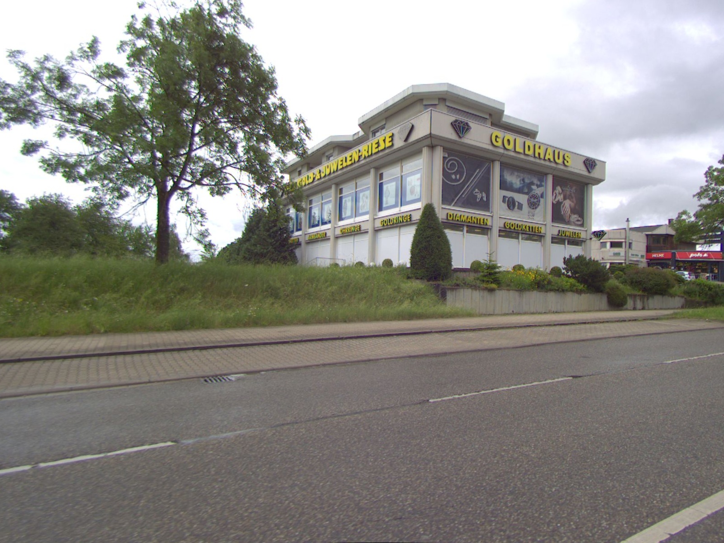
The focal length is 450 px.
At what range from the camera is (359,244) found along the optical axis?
3372 cm

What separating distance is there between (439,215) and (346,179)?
459 inches

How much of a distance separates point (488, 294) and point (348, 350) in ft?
42.9

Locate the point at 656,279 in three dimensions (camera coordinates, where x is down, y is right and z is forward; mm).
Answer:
(517, 19125, 28032)

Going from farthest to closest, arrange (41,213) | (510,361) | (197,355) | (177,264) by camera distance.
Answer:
(41,213) > (177,264) > (197,355) > (510,361)

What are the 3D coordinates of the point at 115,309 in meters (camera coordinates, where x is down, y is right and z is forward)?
(1.08, -7.28, 13.54)

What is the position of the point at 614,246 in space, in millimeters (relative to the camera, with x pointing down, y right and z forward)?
(-3296, 34624, 59595)

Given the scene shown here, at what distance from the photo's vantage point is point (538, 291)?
22793 millimetres

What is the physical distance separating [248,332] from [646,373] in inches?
344

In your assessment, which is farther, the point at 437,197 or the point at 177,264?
the point at 437,197

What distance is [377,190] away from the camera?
1256 inches

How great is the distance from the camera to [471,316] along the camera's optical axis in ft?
53.7

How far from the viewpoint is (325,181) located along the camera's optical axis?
124ft

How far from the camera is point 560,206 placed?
32.5 metres

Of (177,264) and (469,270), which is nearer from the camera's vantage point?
(177,264)

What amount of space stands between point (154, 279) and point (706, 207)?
28632 mm

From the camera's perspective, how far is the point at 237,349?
9.71m

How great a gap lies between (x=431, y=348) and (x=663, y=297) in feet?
86.8

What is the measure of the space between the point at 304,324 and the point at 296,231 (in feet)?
105

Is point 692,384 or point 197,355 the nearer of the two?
point 692,384

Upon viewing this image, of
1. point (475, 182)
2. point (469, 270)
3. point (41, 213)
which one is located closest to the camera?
point (469, 270)

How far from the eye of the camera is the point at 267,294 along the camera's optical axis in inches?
653

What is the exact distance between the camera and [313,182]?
129ft
